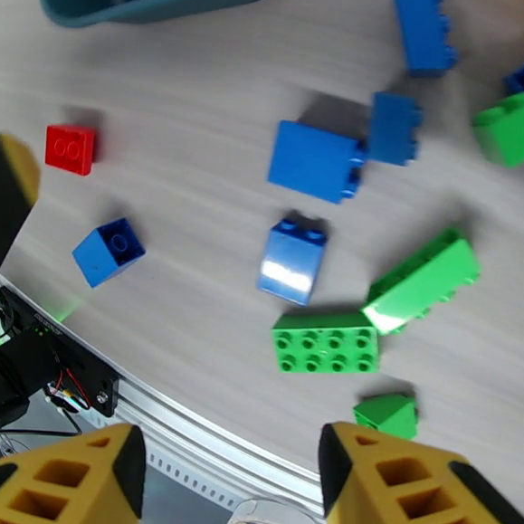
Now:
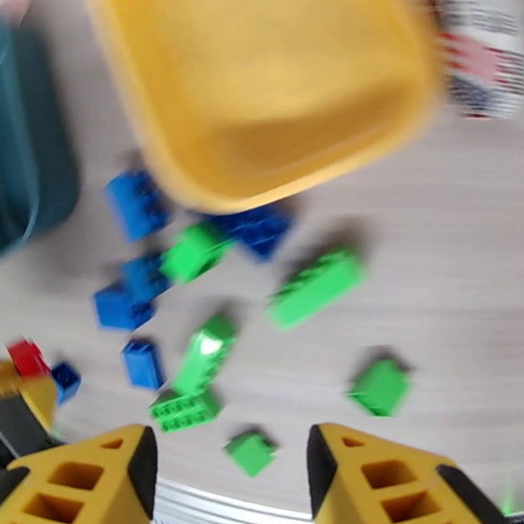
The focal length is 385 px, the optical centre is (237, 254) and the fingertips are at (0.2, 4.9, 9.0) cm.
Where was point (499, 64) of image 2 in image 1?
out of view
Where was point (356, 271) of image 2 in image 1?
out of view
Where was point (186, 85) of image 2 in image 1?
out of view
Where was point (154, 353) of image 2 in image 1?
[323, 250]
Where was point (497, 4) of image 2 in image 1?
out of view
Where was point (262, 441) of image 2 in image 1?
[413, 408]
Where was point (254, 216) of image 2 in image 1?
out of view
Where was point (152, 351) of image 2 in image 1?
[322, 247]
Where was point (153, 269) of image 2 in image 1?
[414, 124]
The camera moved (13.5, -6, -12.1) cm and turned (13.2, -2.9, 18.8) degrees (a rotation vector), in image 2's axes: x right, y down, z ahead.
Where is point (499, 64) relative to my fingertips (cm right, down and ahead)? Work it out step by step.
Same point in image 1: out of view, so can't triangulate
Estimated depth ≈ 15.2 cm
Right of the camera ≈ 14.7 cm
Down from the camera ≈ -10.6 cm
Offset = (right, down, depth) - fingertips = (14.7, -10.6, 15.2) - (0.2, 4.9, 9.0) = (14.5, -15.5, 6.2) cm
Between the fingers? no
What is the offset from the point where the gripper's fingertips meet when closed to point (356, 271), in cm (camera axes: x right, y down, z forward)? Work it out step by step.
Same point in image 1: out of view, so can't triangulate
Estimated depth ≈ 21.4 cm
Right of the camera ≈ 6.8 cm
Down from the camera ≈ 1.0 cm
Offset = (right, down, depth) - fingertips = (6.8, 1.0, 21.4) - (0.2, 4.9, 9.0) = (6.6, -3.9, 12.4) cm
Between the fingers? no
